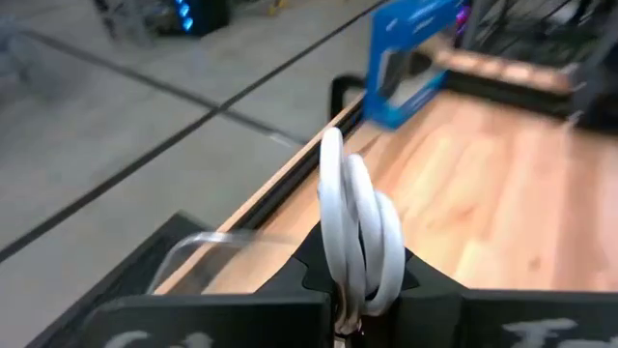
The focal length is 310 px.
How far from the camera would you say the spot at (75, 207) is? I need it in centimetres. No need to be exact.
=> Depth: 151 centimetres.
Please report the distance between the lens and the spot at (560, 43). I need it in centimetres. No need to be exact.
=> Close to 213 centimetres.
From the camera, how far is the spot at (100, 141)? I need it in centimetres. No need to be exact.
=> 186 centimetres, roughly.
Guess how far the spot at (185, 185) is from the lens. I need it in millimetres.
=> 1581 millimetres or so.
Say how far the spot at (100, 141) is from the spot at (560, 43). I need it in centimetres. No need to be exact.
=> It's about 307 centimetres.
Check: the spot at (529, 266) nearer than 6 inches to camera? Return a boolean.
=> false
